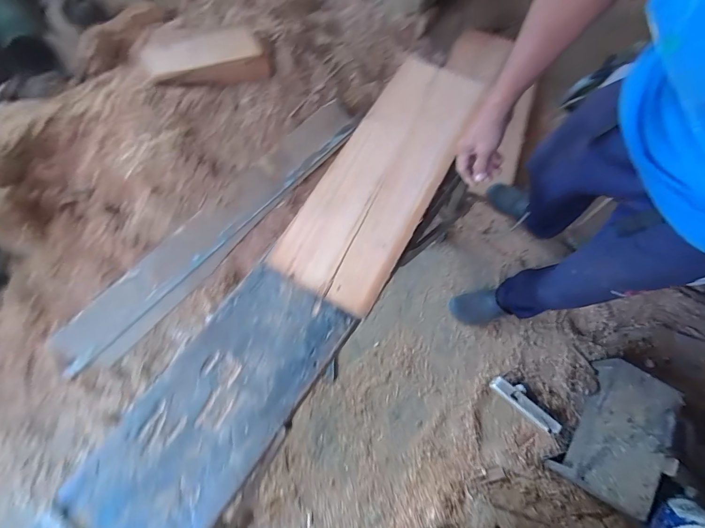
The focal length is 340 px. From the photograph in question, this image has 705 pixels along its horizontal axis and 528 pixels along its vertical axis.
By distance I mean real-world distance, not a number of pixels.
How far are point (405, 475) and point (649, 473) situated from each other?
63.3cm

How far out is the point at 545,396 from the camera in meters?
1.08

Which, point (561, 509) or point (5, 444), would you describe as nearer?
point (561, 509)

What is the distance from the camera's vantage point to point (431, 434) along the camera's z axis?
1.05 meters

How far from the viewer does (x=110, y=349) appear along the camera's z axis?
43.97 inches

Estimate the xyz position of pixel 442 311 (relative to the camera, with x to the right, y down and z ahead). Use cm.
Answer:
(32.0, 16.9, 118.8)

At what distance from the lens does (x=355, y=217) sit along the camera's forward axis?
769 mm

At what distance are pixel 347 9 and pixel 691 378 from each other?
1909 mm

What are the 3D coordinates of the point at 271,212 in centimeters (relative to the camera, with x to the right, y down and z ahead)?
(-29.2, -18.7, 120.7)

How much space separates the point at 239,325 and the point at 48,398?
90.0cm

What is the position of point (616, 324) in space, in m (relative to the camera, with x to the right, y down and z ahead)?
(0.917, 0.209, 1.162)

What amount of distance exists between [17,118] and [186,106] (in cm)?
60.8

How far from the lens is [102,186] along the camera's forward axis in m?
1.09

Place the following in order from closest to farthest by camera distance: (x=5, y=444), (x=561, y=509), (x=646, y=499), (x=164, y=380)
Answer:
(x=164, y=380) → (x=646, y=499) → (x=561, y=509) → (x=5, y=444)

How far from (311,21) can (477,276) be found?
1249 mm

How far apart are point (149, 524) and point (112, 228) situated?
2.905ft

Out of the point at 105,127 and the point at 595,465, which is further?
the point at 105,127

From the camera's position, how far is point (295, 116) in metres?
1.20

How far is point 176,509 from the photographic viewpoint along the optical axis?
1.944ft

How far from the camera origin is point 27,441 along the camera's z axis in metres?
1.06

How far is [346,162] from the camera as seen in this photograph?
81.2 centimetres

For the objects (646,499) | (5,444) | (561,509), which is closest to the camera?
(646,499)

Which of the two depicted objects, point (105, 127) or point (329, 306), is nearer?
point (329, 306)
